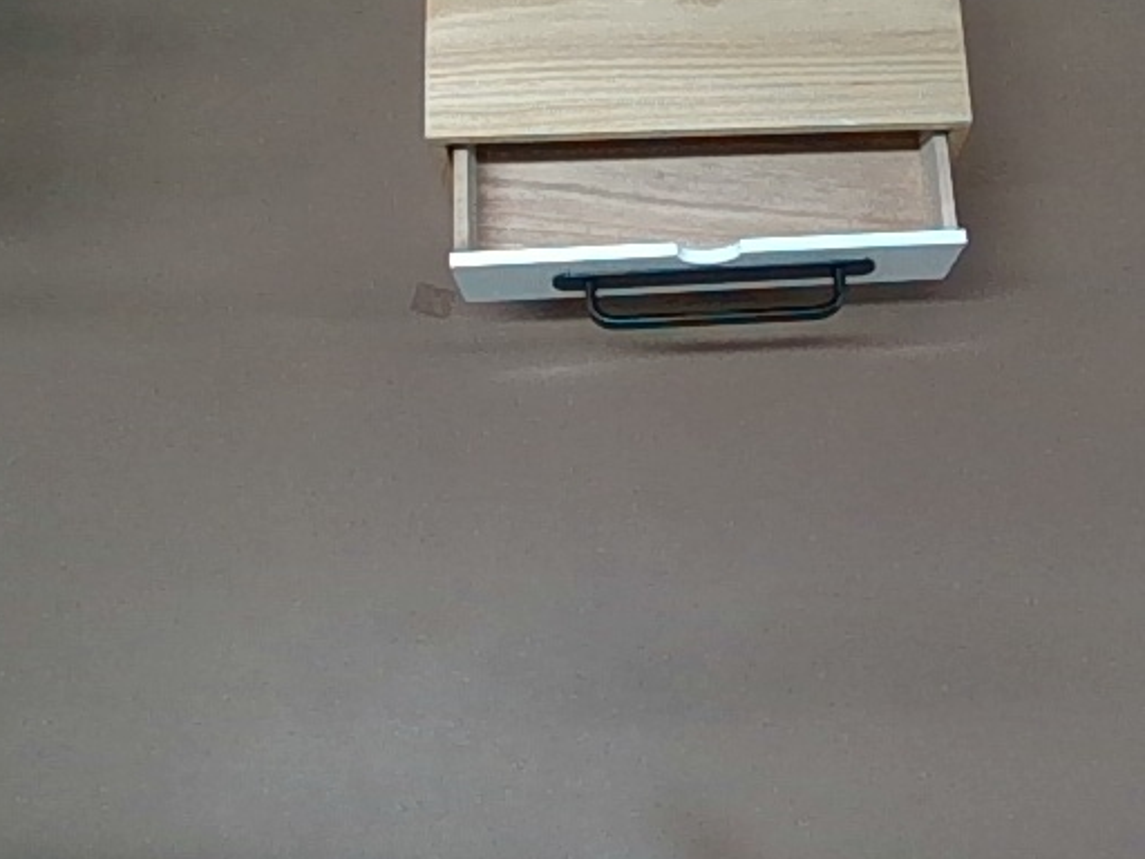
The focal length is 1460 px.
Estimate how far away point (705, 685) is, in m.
1.02
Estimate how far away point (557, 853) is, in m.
0.98
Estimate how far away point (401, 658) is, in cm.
102.5
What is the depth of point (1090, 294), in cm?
110.9
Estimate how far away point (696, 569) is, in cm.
104.5
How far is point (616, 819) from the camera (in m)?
0.99
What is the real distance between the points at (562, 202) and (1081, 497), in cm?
43.4
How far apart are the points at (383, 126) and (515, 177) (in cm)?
21.0
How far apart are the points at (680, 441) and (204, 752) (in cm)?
39.5
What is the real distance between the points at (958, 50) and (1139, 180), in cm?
28.2
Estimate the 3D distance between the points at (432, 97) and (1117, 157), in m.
0.55
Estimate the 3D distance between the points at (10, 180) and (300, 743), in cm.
49.4
